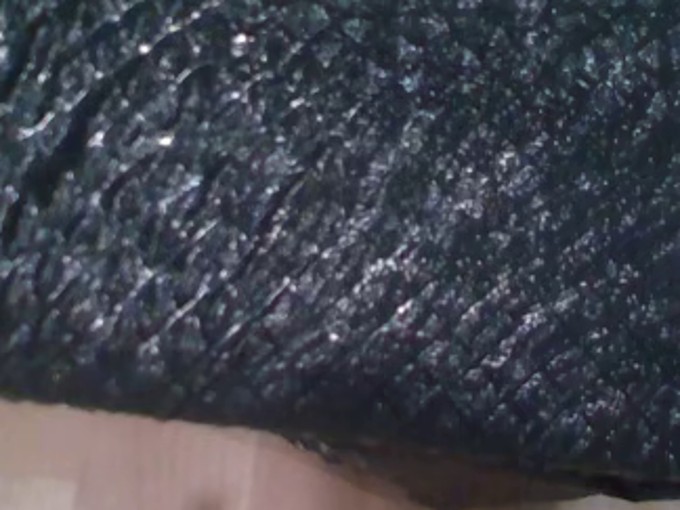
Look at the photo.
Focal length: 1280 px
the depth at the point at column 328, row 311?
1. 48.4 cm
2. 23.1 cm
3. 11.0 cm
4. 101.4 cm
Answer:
2
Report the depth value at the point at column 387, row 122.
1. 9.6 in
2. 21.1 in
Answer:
1
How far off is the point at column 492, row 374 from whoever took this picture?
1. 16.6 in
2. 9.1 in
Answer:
2
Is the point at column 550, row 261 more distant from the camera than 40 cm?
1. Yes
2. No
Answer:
2
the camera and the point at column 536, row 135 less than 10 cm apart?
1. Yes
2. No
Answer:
2
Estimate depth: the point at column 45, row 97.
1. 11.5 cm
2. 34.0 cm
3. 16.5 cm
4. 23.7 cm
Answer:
4
